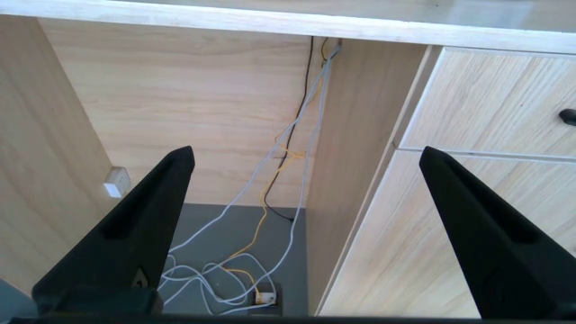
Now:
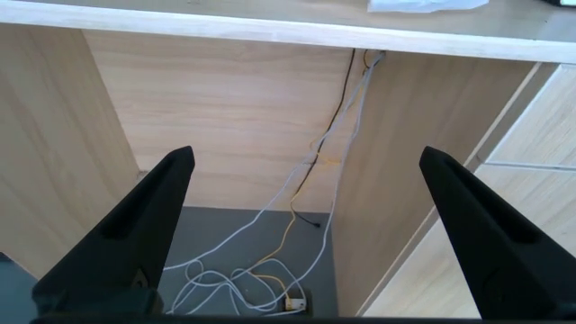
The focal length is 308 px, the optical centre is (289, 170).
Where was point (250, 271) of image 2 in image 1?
[222, 265]
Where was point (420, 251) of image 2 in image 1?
[361, 240]
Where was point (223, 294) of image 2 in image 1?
[193, 288]
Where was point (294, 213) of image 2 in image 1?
[267, 208]
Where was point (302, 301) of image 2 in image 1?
[272, 294]
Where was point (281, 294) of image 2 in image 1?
[250, 288]
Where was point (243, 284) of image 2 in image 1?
[214, 278]
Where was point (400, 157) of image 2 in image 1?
[349, 147]
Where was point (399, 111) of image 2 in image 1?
[349, 102]
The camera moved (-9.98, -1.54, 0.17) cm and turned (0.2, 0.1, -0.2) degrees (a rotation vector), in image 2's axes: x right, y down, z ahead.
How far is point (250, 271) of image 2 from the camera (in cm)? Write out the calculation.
In image 1: (222, 265)
Lens distortion: small
With the camera's turn undone = (222, 265) rotated by (-0.2, -0.1, 0.2) degrees = (221, 266)
Disparity in x = 221 − 250 = -29 px
Pixels from centre = 221 − 289 = -68 px
Depth = (focal length × move right − pixels from centre × move ahead) / disparity = (308 × (-9.98) − (-68) × 0.17) / (-29) = (-3073.84 − (-11.56)) / (-29) = -3062.28 / (-29) = 105.6 cm
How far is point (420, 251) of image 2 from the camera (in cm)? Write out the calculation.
In image 1: (361, 240)
Lens distortion: small
With the camera's turn undone = (361, 240) rotated by (-0.2, -0.1, 0.2) degrees = (360, 241)
Disparity in x = 360 − 420 = -60 px
Pixels from centre = 360 − 289 = 71 px
Depth = (focal length × move right − pixels from centre × move ahead) / disparity = (308 × (-9.98) − 71 × 0.17) / (-60) = (-3073.84 − 12.07) / (-60) = -3085.91 / (-60) = 51.4 cm
